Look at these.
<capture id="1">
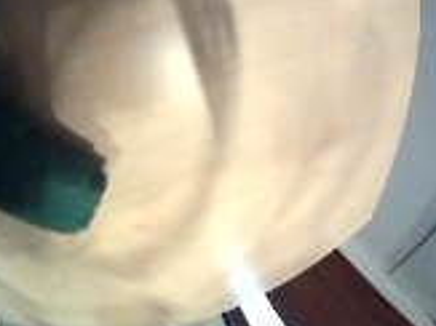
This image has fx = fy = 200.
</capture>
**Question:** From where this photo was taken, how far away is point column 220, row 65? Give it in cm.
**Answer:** 6.8 centimeters

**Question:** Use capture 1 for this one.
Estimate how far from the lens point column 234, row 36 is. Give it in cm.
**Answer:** 6.2 centimeters

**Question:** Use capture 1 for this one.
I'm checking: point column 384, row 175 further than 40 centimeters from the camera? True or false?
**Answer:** False

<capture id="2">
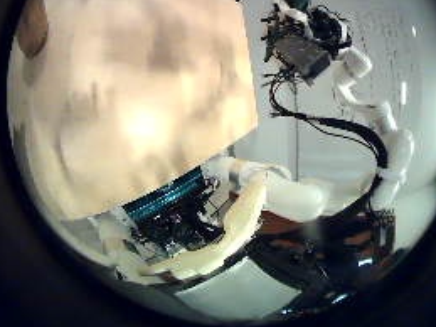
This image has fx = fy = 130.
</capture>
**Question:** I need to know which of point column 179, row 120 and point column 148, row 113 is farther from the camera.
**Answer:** Point column 179, row 120

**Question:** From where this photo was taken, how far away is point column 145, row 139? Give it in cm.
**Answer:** 32.7 centimeters

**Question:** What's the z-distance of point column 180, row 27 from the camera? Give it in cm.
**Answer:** 23.7 centimeters

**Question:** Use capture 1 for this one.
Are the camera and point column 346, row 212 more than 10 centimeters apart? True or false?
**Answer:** True

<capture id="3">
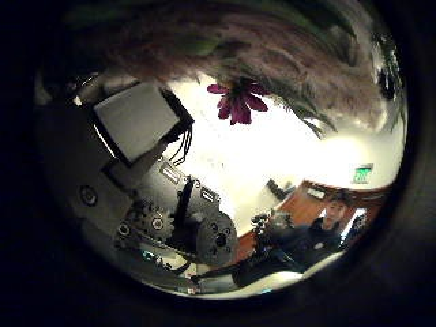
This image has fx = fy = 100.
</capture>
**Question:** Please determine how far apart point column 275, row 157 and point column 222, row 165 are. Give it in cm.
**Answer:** 71.3 centimeters

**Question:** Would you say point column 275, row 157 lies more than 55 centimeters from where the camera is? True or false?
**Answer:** True

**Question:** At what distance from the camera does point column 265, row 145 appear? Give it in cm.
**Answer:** 120.2 centimeters

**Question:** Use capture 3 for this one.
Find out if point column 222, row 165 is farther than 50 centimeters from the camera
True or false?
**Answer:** True

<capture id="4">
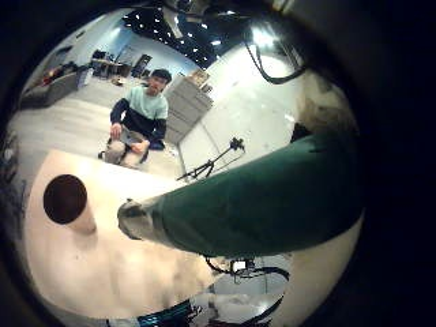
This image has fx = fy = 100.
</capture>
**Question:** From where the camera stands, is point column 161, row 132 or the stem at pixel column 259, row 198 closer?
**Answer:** The stem at pixel column 259, row 198

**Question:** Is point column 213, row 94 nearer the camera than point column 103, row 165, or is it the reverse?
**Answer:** Point column 103, row 165

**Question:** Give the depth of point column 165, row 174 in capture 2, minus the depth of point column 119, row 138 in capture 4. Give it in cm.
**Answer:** -28.2 centimeters

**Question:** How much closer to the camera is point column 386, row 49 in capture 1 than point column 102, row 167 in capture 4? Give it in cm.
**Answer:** 36.7 centimeters

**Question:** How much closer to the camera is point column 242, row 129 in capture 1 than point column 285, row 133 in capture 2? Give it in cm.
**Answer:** 101.6 centimeters

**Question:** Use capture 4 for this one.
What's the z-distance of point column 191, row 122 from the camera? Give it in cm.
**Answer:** 208.6 centimeters

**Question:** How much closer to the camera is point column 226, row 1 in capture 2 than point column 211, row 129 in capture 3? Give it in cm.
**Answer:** 90.4 centimeters

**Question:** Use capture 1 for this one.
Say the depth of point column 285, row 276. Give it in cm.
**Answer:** 25.1 centimeters

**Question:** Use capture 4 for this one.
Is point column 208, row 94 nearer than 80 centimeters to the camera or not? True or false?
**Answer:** False

